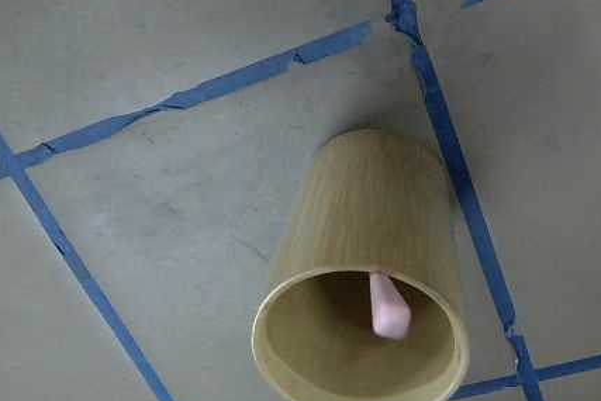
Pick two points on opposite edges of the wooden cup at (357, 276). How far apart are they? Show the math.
True span ≈ 7.7 cm
Opposite edges: (279, 249), (463, 312)
Apparent span = sqrt((463 - 279)^2 + (312 - 249)^2) = 194 px
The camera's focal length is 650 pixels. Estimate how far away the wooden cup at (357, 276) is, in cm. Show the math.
Distance = focal length * true span / apparent span = 650 * 7.7 / 194 = 25.8 cm
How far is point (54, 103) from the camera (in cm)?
35.4
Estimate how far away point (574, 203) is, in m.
0.353
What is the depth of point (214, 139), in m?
0.356
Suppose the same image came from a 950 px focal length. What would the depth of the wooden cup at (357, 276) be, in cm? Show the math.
Distance = focal length * true span / apparent span = 950 * 7.7 / 194 = 37.7 cm
